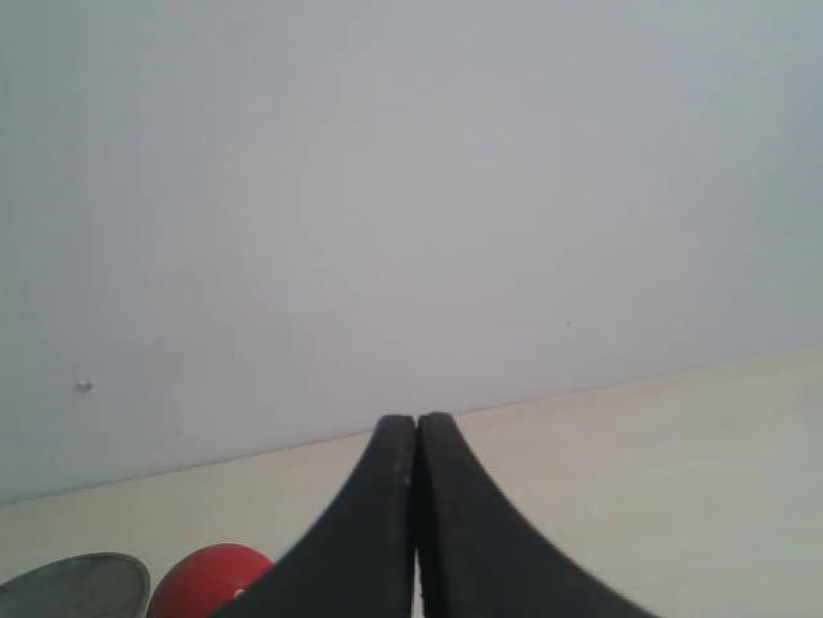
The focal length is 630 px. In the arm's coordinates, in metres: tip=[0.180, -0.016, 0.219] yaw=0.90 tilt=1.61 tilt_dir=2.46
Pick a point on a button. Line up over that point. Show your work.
Button: at (206, 580)
Going straight down, the gripper lands: below the image
Error right in the image ≈ -0.179 m
Error up in the image ≈ 0.229 m
Image right, in the arm's axes = (cos(yaw), sin(yaw)) = (cos(0.90), sin(0.90)) = (0.622, 0.783)
Image up, in the arm's axes = (-sin(yaw), cos(yaw)) = (-0.783, 0.622)
Move = error right · image right + error up · image up = -0.179 · (0.622, 0.783) + 0.229 · (-0.783, 0.622) = (-0.291, 0.002) m
New position = tip + move = (0.180, -0.016) + (-0.291, 0.002) = (-0.111, -0.014) m
Distance to move = √((-0.291)² + 0.002²) = 0.291 m
Lined up already (within 0.02 m)? 0.291 ≥ 0.02, so no
